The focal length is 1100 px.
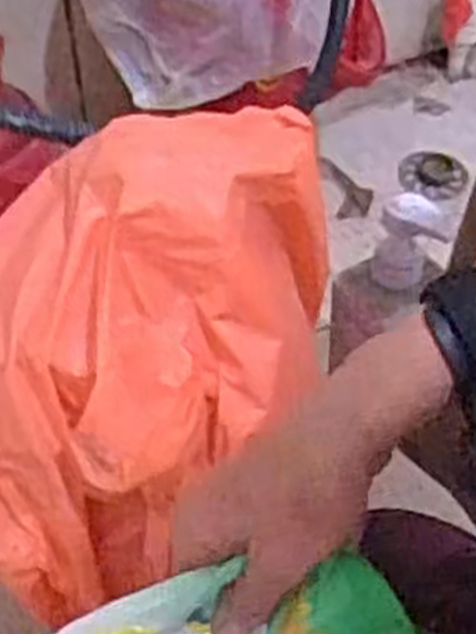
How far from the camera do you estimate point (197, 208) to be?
558 mm

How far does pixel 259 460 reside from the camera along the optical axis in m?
0.424

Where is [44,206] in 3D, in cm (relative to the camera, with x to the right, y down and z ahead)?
(-9.9, -5.5, 58.8)

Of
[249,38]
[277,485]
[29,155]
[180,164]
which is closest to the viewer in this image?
[277,485]

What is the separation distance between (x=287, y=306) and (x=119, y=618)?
0.208m

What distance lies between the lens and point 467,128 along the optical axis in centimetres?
114.6

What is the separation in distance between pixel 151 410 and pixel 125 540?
0.130m

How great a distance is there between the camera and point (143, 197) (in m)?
0.554

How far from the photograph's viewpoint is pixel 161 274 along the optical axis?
0.567 m

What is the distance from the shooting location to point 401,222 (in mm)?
749

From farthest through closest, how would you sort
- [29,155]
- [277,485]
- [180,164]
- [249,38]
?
[249,38] → [29,155] → [180,164] → [277,485]

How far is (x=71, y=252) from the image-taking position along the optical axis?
56.5cm

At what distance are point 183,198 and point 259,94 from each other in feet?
1.167

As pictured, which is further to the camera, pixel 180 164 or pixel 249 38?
pixel 249 38

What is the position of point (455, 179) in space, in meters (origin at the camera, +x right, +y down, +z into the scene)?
(0.214, -0.133, 1.094)

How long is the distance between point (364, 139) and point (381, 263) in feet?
1.168

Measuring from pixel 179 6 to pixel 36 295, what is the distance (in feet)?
1.126

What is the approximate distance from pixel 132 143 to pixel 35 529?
24.1cm

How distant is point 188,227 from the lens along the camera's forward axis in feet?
1.834

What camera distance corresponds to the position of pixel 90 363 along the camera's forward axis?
1.908 ft

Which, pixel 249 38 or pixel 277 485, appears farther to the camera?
pixel 249 38

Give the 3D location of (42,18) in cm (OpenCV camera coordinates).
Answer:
(-16.9, -25.6, 102.0)
